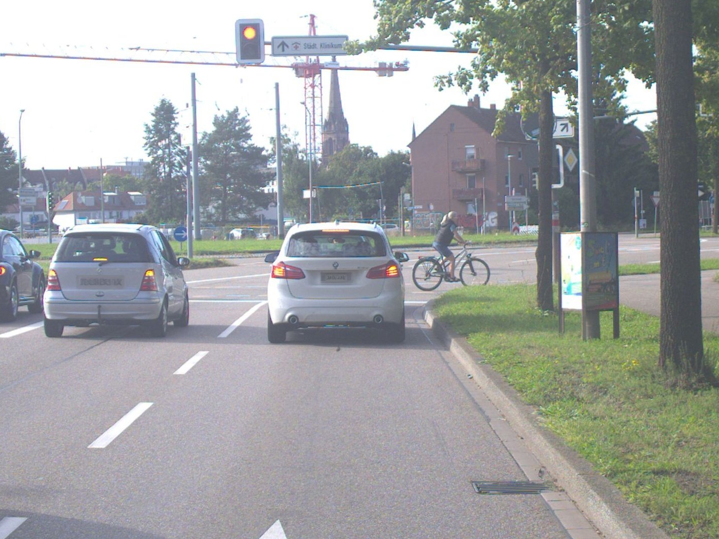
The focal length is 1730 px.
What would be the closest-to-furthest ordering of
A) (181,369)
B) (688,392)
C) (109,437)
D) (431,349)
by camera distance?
(109,437)
(688,392)
(181,369)
(431,349)

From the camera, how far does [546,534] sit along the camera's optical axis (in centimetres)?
891

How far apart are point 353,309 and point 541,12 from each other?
4.38 m

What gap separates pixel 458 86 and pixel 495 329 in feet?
12.2

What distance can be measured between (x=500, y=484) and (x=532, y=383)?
450 cm

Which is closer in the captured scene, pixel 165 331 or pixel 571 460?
pixel 571 460

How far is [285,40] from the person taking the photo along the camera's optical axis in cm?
3901

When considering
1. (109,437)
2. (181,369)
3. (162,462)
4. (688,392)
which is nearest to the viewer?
(162,462)

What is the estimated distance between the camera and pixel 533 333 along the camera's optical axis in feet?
69.5

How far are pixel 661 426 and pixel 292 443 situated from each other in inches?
103

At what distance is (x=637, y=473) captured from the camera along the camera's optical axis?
32.7ft

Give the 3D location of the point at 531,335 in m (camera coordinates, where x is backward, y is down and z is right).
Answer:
(-20.98, 0.79, 2.08)

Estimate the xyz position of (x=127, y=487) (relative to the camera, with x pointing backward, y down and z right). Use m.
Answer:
(-10.37, 1.29, -1.38)

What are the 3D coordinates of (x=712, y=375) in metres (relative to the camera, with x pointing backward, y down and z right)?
(-14.05, 0.85, 2.85)

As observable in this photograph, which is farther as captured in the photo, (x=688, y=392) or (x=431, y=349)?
(x=431, y=349)

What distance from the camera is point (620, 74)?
2267cm

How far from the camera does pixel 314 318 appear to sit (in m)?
21.9

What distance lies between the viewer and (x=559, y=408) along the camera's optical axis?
13.4m

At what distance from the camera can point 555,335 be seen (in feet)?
67.9

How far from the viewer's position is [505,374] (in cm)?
1654

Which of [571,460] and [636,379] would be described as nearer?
[571,460]

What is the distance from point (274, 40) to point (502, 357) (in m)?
22.2

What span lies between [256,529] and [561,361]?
8.23 metres
